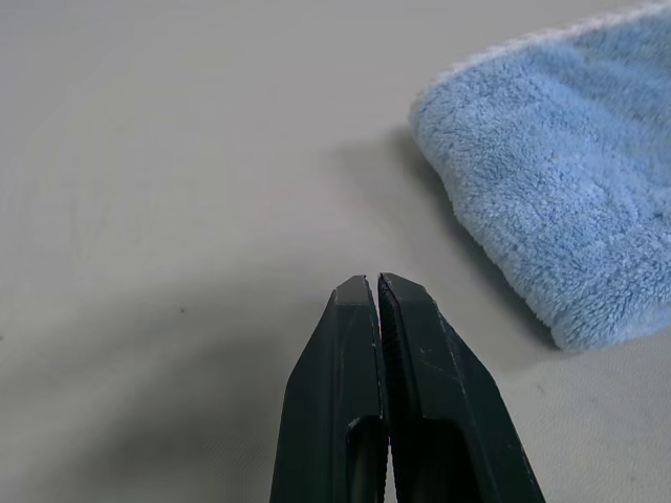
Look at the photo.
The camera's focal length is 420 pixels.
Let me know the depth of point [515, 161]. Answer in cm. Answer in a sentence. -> Along the camera's viewing axis, point [515, 161] is 12.7 cm out.
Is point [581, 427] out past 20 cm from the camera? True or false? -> False.
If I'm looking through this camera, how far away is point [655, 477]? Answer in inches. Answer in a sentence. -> Point [655, 477] has a depth from the camera of 4.0 in.
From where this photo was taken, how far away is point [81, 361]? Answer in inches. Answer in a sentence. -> Relative to the camera, point [81, 361] sits at a depth of 4.5 in.
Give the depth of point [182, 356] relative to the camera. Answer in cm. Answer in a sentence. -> The distance from the camera to point [182, 356] is 11.6 cm.
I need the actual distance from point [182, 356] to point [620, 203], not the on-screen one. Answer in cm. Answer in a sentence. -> The segment joining point [182, 356] and point [620, 203] has a length of 13.4 cm.
